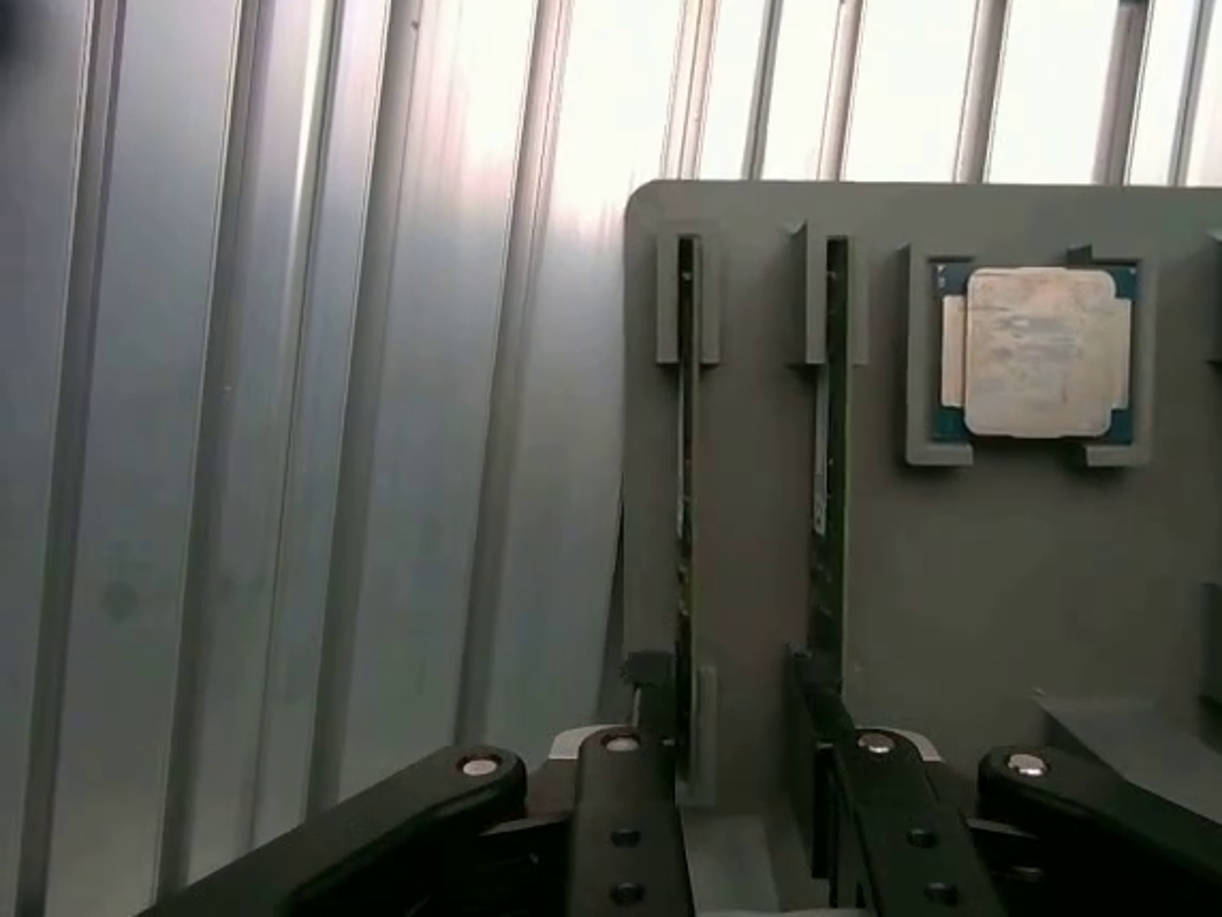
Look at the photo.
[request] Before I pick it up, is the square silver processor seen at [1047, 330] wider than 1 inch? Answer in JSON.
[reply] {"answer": true}
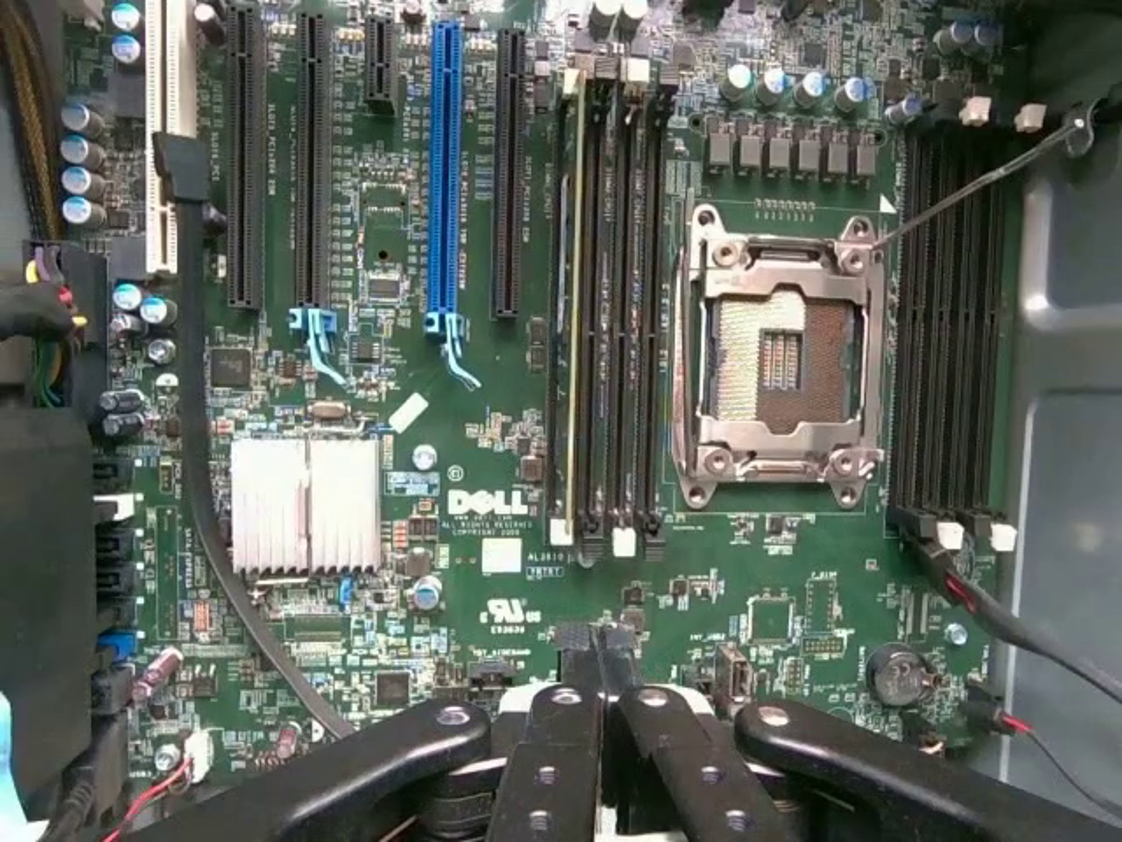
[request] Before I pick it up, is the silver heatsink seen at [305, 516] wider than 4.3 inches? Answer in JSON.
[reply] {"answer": false}
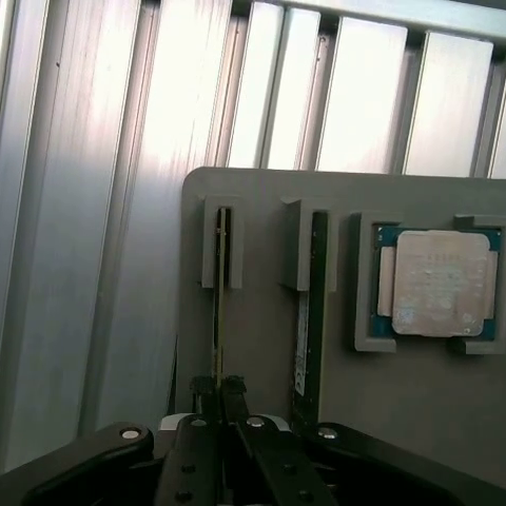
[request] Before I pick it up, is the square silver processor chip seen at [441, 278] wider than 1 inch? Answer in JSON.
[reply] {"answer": true}
